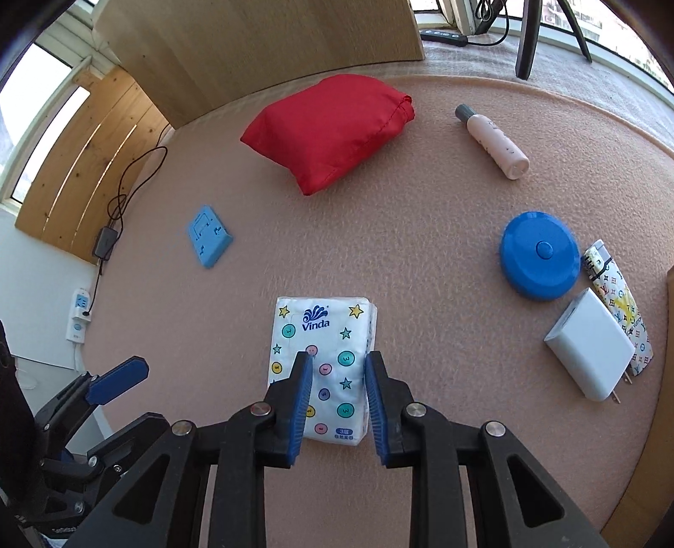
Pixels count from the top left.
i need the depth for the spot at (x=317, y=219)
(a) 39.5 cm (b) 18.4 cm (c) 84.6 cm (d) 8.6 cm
(b)
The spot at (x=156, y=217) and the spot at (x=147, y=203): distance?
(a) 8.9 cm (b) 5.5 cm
(a)
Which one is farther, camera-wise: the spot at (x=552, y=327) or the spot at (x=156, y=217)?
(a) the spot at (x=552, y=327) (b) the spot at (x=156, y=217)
(b)
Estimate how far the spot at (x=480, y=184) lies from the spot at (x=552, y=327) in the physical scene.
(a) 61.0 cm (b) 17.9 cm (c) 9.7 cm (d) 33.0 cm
(c)
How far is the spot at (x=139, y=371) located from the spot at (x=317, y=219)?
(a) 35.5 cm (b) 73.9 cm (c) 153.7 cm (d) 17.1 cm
(d)
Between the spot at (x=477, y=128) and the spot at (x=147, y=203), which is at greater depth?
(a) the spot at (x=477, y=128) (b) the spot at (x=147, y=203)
(b)
